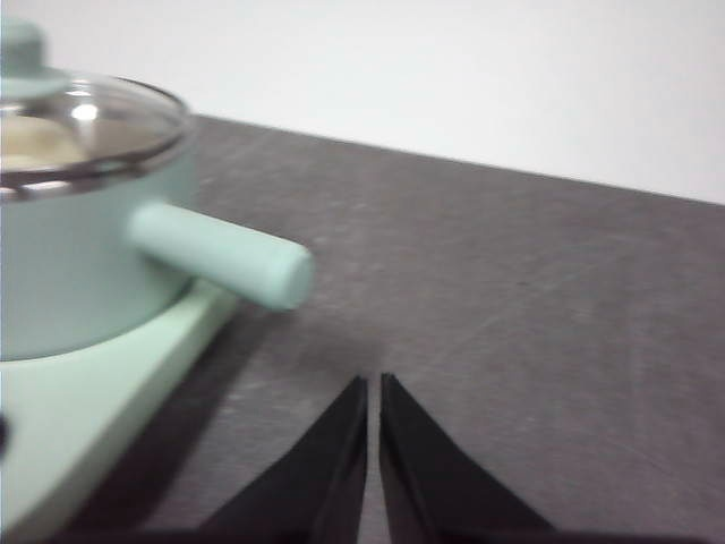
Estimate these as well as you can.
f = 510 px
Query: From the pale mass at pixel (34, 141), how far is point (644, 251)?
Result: approx. 0.533 m
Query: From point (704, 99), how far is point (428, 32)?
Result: approx. 0.340 m
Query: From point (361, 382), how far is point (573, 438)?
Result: approx. 0.242 m
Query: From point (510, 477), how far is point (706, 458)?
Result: approx. 0.128 m
